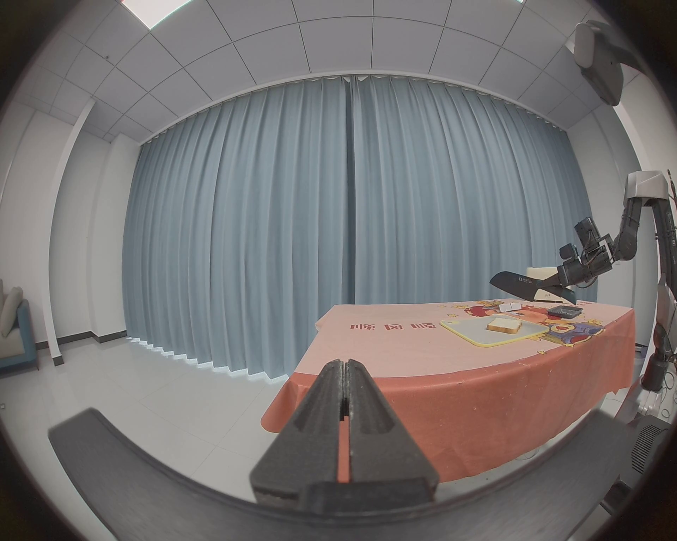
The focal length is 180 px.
Give me the depth of the surface at x=489, y=266. Measure in cm.

119

Depth reading at the surface at x=388, y=216, in cm?

127

please estimate depth for the surface at x=169, y=313
Measure in cm.

142

Please tell me the depth of the surface at x=489, y=213 as seen from the camera. Measure in cm.

121

What's the depth to the surface at x=388, y=209, in cm?

126

